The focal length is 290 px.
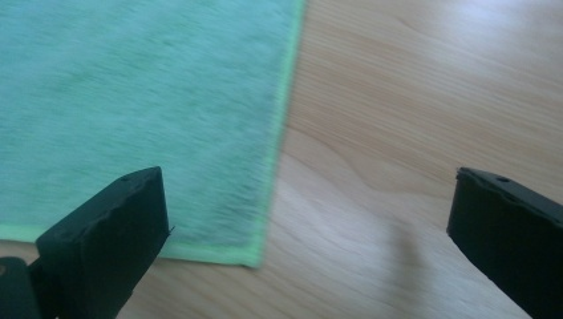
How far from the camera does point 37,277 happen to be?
5.1 cm

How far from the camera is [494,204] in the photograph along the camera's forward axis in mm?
70

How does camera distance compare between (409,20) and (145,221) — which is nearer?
(145,221)

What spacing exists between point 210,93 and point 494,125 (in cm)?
14.0

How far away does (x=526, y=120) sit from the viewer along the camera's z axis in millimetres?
135

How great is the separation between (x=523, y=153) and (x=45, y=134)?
22.9 cm

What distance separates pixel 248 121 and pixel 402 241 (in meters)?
0.087

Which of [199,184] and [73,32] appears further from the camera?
[73,32]

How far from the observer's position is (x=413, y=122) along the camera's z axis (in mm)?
138

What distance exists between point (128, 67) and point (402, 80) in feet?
0.501

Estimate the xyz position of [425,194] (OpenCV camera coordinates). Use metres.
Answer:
(0.061, 0.015, 0.122)

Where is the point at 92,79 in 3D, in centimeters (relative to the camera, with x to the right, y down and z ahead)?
(-10.7, -4.5, 16.2)

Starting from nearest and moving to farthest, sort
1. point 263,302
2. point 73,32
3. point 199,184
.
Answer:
point 263,302 → point 199,184 → point 73,32

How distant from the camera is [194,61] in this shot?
0.164m

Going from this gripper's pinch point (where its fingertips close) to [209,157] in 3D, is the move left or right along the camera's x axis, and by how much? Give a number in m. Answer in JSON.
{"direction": "left", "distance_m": 0.042}

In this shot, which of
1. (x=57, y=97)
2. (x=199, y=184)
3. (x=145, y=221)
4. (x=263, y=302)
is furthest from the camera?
(x=57, y=97)

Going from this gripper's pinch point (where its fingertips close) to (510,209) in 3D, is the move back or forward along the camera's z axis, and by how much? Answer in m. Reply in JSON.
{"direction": "back", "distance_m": 0.047}

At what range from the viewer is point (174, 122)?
0.476 ft

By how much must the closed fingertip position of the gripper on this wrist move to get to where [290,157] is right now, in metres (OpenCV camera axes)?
(-0.005, -0.007, 0.021)

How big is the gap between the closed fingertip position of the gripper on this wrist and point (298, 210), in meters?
0.018

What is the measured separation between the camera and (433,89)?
14.7 cm

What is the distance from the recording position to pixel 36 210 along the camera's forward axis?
0.418 ft

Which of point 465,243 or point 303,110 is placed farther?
point 303,110

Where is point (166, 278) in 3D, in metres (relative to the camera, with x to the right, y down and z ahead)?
(-0.045, 0.047, 0.112)

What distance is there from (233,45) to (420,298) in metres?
0.155

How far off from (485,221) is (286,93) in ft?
0.342

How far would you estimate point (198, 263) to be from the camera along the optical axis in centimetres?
11.4
